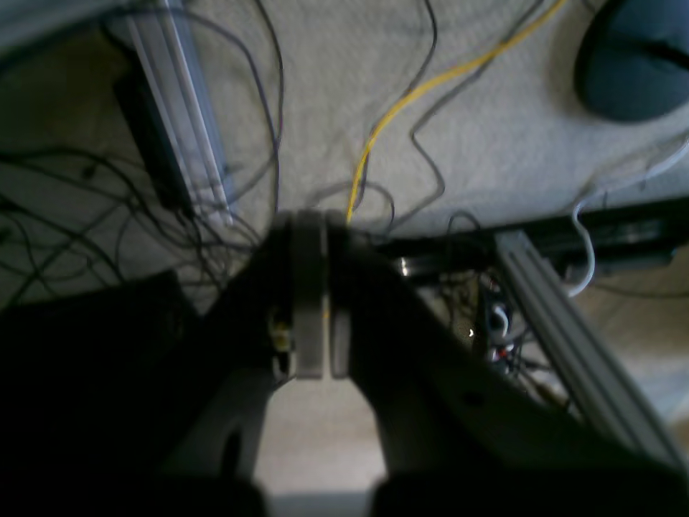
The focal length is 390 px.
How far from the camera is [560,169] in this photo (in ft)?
2.42

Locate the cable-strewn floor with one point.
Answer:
(491, 136)

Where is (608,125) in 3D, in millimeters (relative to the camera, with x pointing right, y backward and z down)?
(443, -689, -224)

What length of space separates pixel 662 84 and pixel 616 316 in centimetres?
58.0

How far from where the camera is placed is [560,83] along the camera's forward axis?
24.99 inches

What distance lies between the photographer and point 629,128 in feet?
2.29

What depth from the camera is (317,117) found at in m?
0.64

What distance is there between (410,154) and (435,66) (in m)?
0.14

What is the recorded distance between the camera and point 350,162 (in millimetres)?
694

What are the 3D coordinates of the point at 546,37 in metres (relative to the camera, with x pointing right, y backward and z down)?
(0.292, -0.587, -0.320)

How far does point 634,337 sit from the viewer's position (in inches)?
41.68

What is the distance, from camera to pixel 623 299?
0.96 metres

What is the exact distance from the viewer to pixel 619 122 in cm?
65.7

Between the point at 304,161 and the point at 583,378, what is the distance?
1.735ft

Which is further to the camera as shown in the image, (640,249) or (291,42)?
(640,249)

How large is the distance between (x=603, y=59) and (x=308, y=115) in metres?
0.44

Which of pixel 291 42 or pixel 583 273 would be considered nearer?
pixel 291 42
